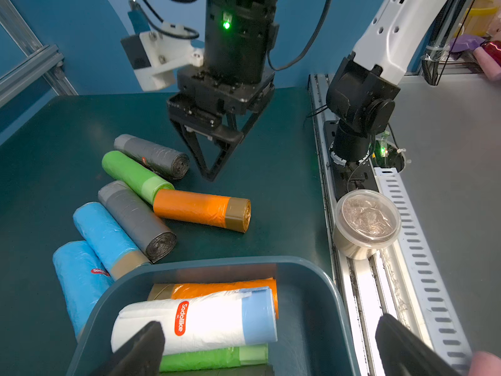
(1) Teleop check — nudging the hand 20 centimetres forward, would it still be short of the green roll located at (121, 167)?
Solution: Yes
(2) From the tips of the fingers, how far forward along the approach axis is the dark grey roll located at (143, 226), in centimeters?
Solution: Approximately 18.2 centimetres
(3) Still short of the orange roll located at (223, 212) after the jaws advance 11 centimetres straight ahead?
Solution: Yes
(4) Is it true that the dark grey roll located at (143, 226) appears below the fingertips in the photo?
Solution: No
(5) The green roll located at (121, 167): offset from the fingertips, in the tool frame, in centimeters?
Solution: Left: 24.9 centimetres; down: 2.7 centimetres; forward: 28.4 centimetres
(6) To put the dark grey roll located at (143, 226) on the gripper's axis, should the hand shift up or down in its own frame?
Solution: Down
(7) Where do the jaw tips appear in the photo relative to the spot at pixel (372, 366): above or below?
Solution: Above
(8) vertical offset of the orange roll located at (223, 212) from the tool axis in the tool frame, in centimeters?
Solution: Down: 6.3 centimetres
